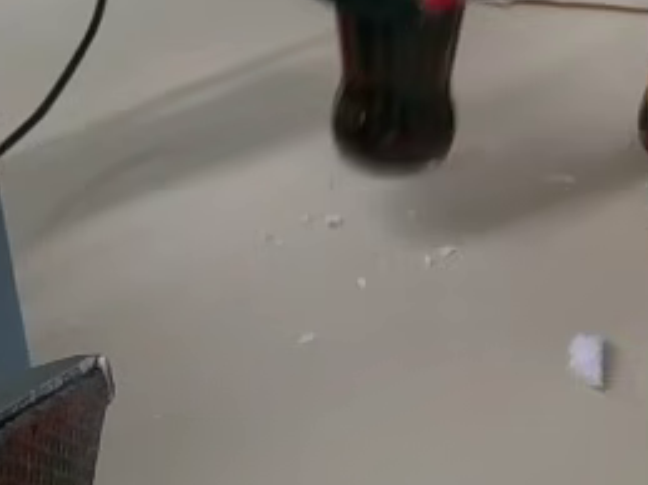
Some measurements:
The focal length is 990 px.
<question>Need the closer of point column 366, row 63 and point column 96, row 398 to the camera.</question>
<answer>Point column 96, row 398 is nearer the lens.</answer>
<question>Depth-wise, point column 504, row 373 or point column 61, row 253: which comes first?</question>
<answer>Point column 504, row 373 is nearer.</answer>
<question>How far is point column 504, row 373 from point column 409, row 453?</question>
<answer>Close to 5.5 cm.</answer>
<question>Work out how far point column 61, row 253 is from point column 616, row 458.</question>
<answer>~27.9 cm</answer>
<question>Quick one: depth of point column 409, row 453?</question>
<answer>Roughly 38.3 cm.</answer>
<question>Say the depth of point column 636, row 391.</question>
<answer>Depth: 39.2 cm.</answer>
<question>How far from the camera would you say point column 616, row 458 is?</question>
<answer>Close to 37.1 cm.</answer>
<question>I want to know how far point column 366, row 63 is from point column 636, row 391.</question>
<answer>Close to 17.5 cm.</answer>
